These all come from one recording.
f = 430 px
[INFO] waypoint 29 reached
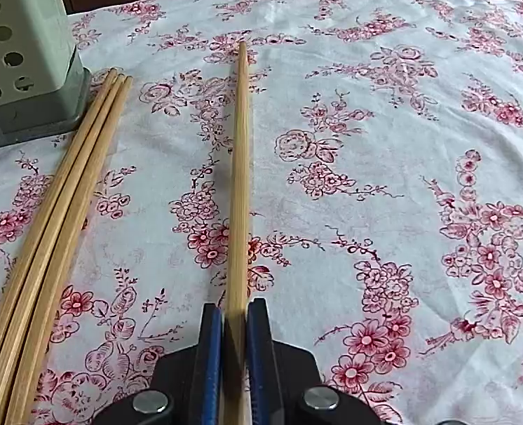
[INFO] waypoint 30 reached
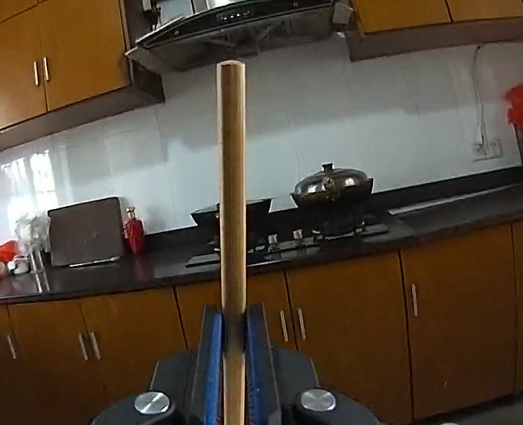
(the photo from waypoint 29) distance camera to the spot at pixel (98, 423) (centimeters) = 6.9
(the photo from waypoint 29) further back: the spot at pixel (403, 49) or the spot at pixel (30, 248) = spot at pixel (403, 49)
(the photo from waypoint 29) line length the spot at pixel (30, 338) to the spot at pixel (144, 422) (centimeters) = 7.6
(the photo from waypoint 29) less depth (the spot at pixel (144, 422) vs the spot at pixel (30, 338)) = spot at pixel (144, 422)
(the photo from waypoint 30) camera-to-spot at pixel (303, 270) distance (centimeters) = 140.5
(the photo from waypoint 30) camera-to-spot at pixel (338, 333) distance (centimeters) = 140.8
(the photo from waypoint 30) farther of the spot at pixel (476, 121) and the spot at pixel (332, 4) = spot at pixel (476, 121)
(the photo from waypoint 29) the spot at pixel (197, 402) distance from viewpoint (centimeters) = 8.0
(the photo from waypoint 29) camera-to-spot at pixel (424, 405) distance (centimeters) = 11.3
